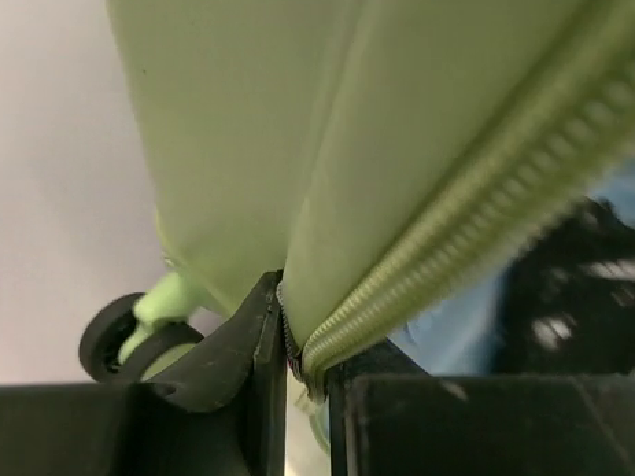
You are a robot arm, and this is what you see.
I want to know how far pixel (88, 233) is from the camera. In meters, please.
around 0.389 m

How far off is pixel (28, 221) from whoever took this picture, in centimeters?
around 35.4 cm

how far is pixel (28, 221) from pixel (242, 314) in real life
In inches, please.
around 11.6 in

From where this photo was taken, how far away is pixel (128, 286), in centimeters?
around 43.8 cm

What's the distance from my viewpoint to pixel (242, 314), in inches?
around 4.6 in

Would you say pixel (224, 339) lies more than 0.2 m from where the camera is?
no

